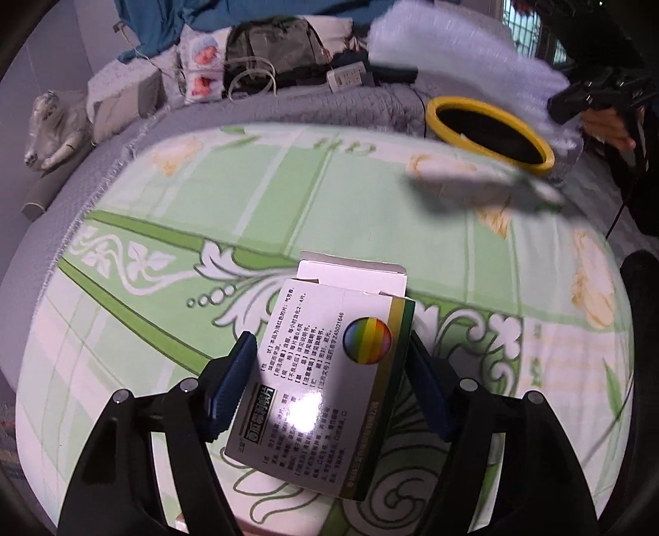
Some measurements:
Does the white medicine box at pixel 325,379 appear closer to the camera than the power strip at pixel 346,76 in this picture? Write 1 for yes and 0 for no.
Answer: 1
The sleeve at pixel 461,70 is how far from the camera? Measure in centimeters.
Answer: 93.1 cm, roughly.
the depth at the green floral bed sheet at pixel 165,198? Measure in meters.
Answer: It's 0.225 m away.
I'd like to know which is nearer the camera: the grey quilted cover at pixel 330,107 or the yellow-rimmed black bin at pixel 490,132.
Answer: The closer one is the yellow-rimmed black bin.
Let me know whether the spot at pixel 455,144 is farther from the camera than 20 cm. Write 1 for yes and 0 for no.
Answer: 1
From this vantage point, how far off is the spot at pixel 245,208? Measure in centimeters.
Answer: About 20.4 cm.
